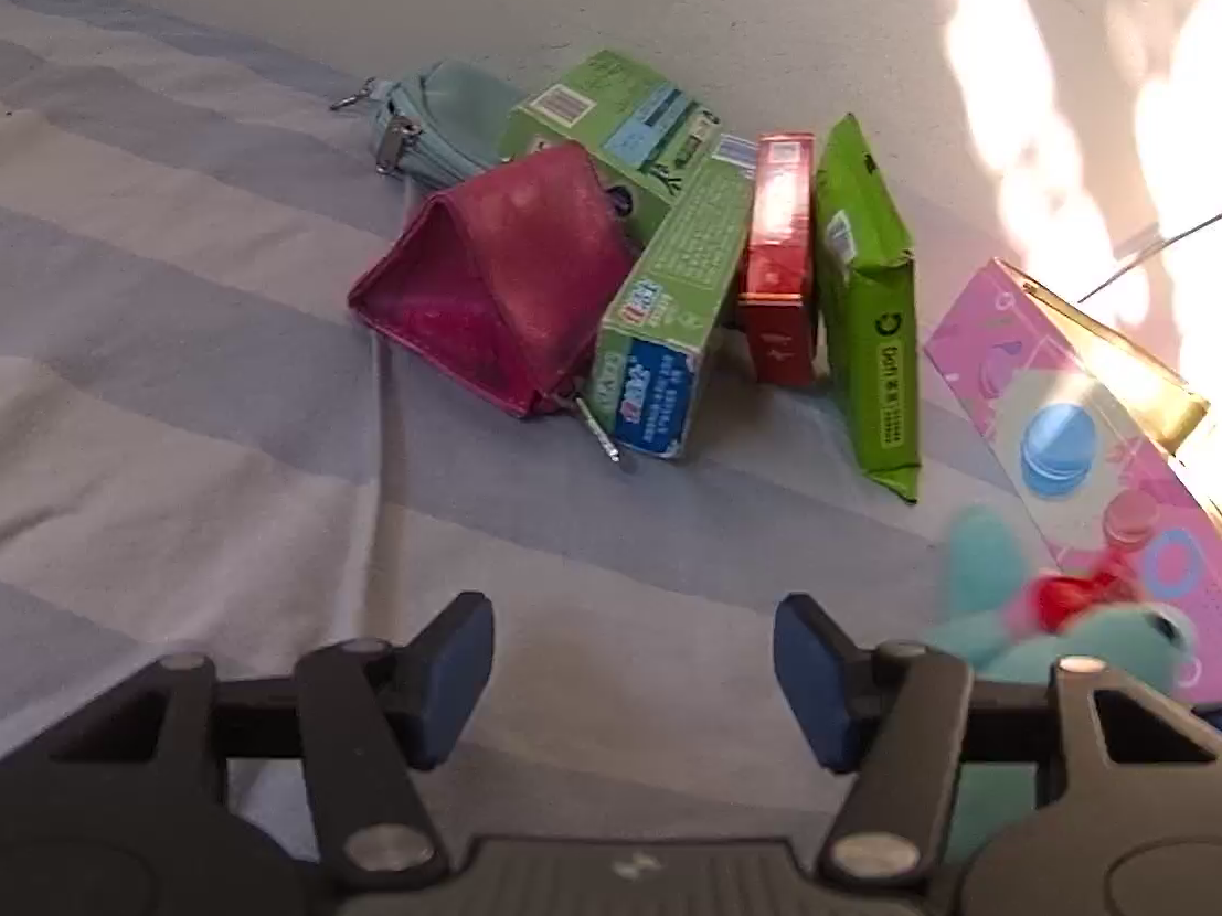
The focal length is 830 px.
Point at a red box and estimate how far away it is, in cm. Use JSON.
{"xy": [778, 263], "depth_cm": 28.5}
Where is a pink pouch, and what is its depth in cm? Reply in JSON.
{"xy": [491, 285], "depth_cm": 21.9}
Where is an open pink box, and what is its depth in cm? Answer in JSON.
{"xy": [1126, 483], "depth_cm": 30.9}
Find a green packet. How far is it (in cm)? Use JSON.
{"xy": [872, 329], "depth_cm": 26.1}
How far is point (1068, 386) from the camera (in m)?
0.357
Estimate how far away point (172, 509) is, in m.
0.158
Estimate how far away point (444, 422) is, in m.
0.222
